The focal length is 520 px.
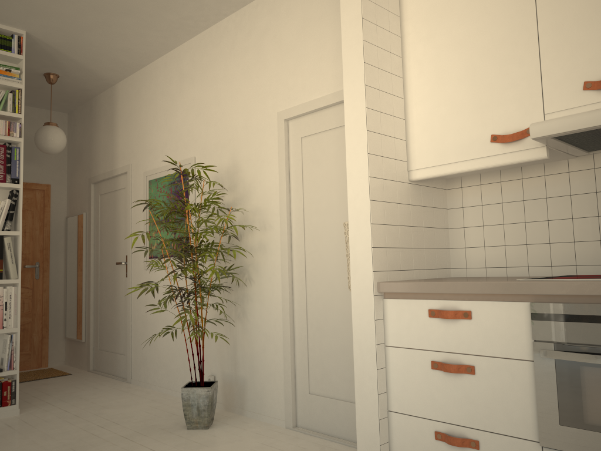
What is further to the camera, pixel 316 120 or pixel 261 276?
pixel 261 276

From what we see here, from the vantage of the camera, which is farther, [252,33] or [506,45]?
[252,33]

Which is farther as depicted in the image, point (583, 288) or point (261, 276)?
point (261, 276)

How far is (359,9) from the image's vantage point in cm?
220

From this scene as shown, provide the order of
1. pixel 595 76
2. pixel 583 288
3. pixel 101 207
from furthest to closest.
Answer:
pixel 101 207, pixel 595 76, pixel 583 288

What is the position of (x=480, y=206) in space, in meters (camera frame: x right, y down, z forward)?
(0.84, -0.07, 2.42)

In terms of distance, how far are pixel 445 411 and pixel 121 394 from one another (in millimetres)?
3235

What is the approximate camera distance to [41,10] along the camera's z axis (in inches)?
147

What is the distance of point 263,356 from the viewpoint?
3.46m

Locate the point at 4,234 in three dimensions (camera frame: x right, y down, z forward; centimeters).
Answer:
(-217, 10, 383)

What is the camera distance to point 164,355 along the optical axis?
4.35 meters

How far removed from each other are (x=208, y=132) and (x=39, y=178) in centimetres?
287

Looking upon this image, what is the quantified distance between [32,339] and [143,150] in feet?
8.52

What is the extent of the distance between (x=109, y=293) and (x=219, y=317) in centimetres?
192

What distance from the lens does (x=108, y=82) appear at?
5184 millimetres

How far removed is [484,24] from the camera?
209 centimetres

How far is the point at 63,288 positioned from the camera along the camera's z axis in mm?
5927

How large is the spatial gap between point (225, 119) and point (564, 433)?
3015 millimetres

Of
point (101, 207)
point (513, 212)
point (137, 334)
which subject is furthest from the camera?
point (101, 207)

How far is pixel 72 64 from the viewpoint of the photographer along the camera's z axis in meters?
4.73

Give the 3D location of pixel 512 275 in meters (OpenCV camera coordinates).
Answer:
(0.93, 0.24, 2.30)

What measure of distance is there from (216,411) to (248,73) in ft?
7.93

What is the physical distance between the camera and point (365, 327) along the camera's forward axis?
2.10 m
